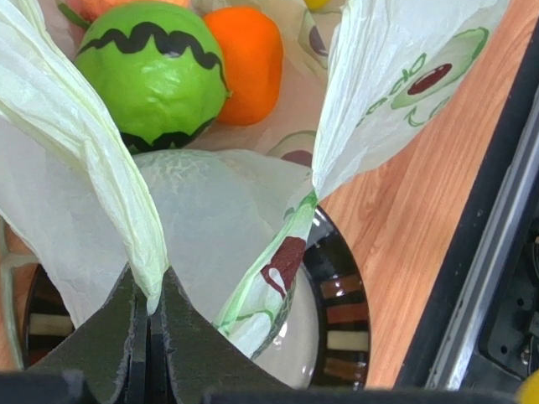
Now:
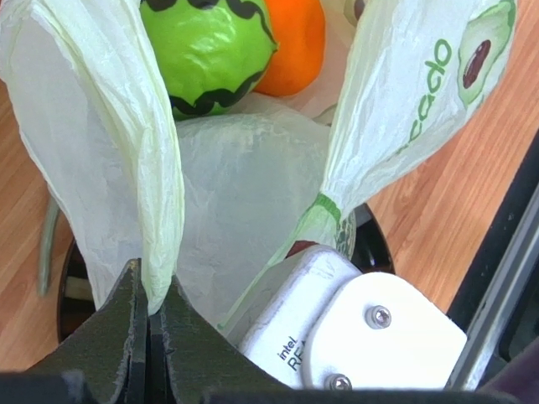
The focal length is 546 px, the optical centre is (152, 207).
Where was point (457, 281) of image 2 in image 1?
[430, 281]
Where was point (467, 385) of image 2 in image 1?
[451, 383]
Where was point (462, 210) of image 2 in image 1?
[428, 211]
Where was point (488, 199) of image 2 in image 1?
[453, 198]
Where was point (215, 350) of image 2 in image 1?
on the gripper
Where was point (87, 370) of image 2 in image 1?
on the gripper
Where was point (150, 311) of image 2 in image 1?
on the gripper
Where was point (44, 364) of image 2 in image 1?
on the gripper
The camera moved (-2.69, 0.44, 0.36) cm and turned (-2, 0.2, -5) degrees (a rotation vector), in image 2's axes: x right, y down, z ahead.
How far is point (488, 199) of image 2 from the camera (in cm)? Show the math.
Match in image 1: (453, 198)
Lens distortion: small
Corrected for the turn = (453, 198) rotated by (2, -0.2, 5) degrees = (451, 205)
Shift in x = 451 - 488 = -37 px
Pixels from centre = 451 - 152 = 299 px
Depth = (focal length · move right - pixels from centre · move ahead) / shift = (546 · (-2.69) - 299 · 0.36) / (-37) = (-1468.74 - 107.64) / (-37) = -1576.38 / (-37) = 42.6 cm
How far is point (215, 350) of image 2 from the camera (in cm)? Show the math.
Match in image 1: it moves with the camera, so can't triangulate
Depth by eye ≈ 8.9 cm
